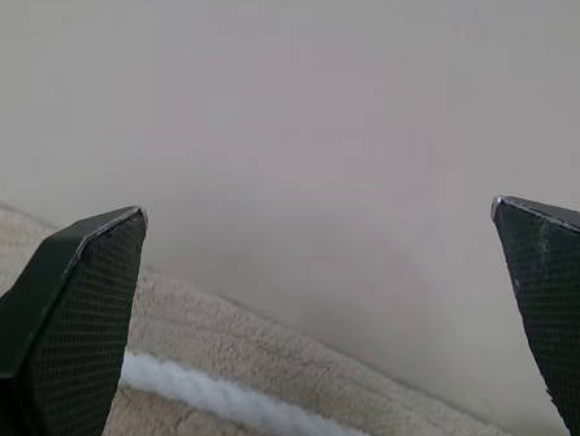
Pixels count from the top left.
Estimate how far from the lens the surface at 401,240 is. ~7.8 inches.
How far apart, point to point, are the surface at 312,324 and the surface at 401,240? ~2.0 inches.
For the log: distance between the surface at 384,310 and the surface at 177,349? ~2.7 inches.
depth of the surface at 177,349 ~6.6 inches.
closer one? the surface at 381,221 / the surface at 384,310 The surface at 384,310.
Tell me the distance from the viewpoint to the surface at 384,241. ~7.8 inches.
